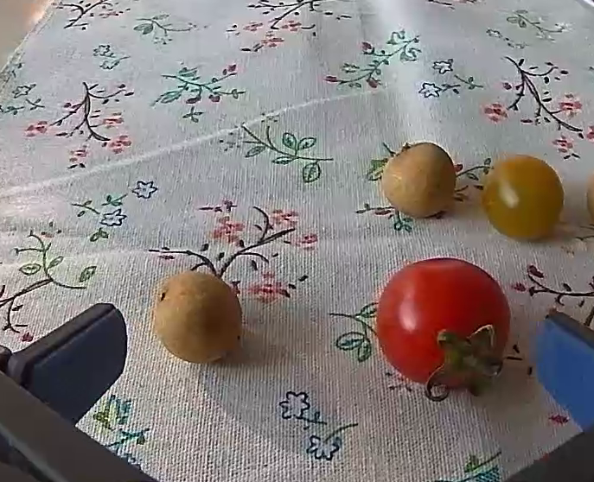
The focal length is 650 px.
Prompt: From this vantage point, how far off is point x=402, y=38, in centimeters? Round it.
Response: 29 cm.

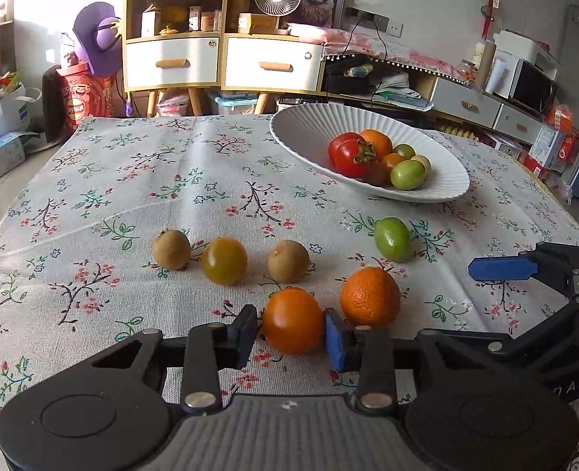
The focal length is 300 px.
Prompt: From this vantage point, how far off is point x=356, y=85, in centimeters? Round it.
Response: 106 cm.

